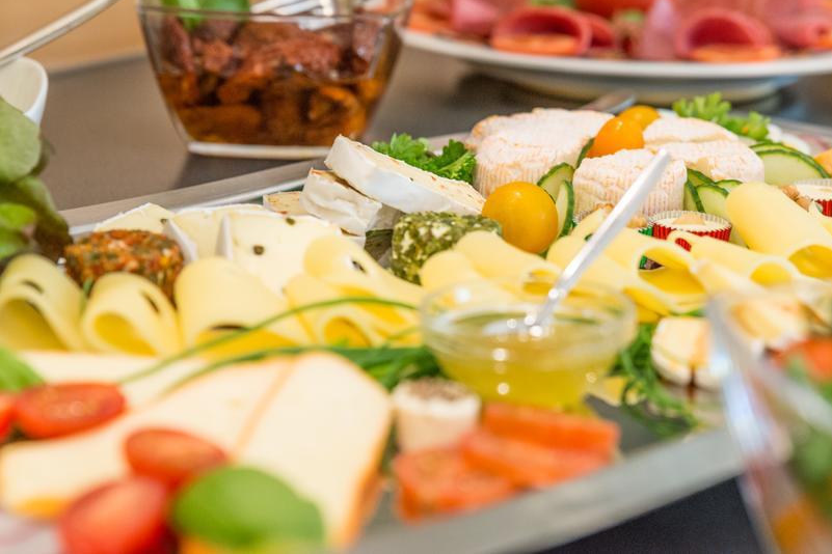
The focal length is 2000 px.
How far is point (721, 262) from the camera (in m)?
0.868
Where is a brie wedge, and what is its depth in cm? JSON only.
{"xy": [399, 182], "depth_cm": 90.0}
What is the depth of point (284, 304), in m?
0.808
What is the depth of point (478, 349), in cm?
75.7
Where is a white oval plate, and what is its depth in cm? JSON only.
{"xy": [663, 72], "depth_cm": 120.9}
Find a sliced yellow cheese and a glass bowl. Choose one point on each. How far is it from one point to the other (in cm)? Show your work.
Sliced yellow cheese: at (324, 438), depth ≈ 71.5 cm
Glass bowl: at (271, 70), depth ≈ 103.6 cm
Gap across the image ≈ 16.5 cm
Depth gap = 103.6 − 71.5 = 32.1 cm
Total distance = √(gap across the image² + depth gap²) = √(16.5² + 32.1²) = 36.1 cm
